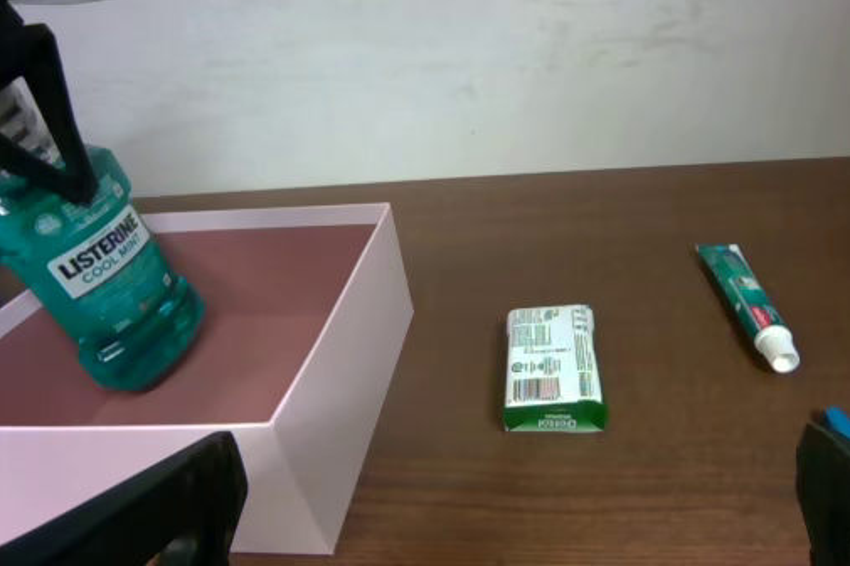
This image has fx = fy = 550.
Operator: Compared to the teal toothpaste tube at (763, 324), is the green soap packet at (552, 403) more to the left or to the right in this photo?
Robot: left
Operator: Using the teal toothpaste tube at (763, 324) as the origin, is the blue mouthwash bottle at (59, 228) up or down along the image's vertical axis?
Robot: up
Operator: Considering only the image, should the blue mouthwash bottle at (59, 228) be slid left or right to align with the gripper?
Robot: right
